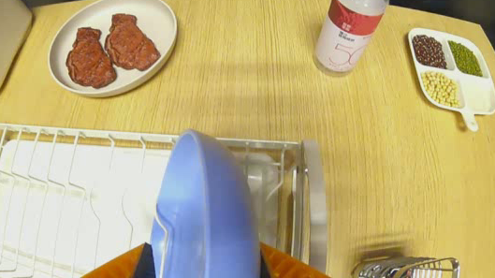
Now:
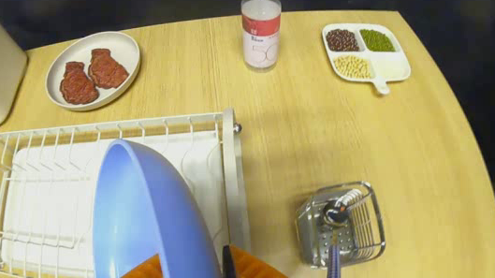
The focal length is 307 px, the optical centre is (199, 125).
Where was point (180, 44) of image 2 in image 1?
[229, 21]
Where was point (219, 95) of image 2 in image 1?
[278, 101]
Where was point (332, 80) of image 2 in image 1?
[417, 103]
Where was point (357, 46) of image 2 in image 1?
[446, 62]
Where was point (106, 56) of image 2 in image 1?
[130, 25]
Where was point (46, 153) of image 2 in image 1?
[40, 153]
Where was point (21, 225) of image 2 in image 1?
[6, 239]
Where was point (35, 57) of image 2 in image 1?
[41, 17]
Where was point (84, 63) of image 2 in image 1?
[101, 31]
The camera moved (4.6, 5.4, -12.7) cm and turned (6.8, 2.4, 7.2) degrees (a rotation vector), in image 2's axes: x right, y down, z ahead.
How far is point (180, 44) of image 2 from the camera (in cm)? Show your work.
In image 1: (229, 21)
Lens distortion: too large to triangulate
Estimated depth ≈ 57.6 cm
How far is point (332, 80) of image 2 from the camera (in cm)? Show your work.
In image 1: (417, 103)
Lens distortion: too large to triangulate
Estimated depth ≈ 47.5 cm
